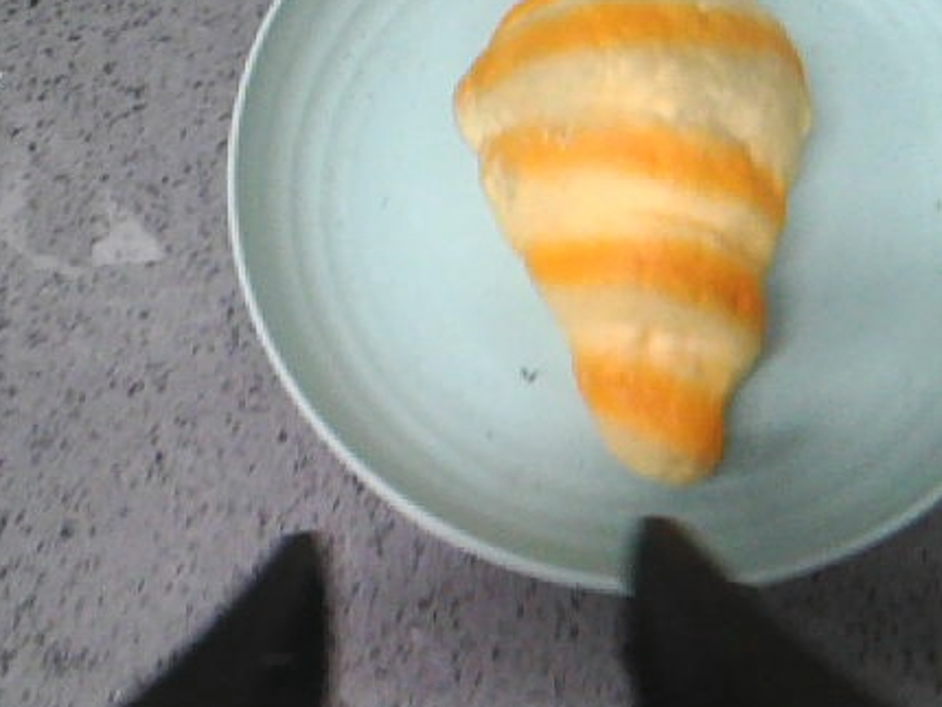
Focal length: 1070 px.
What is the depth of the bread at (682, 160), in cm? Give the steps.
True size ≈ 7.9 cm
Edges: (511, 244), (809, 99)
Size in the image = sqrt((809 - 511)^2 + (244 - 99)^2) = 331 px
Depth = focal length * true size / size in the image = 1070 * 7.9 / 331 = 25.5 cm
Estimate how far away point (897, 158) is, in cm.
27.9
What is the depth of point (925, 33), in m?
0.281
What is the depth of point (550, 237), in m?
0.245
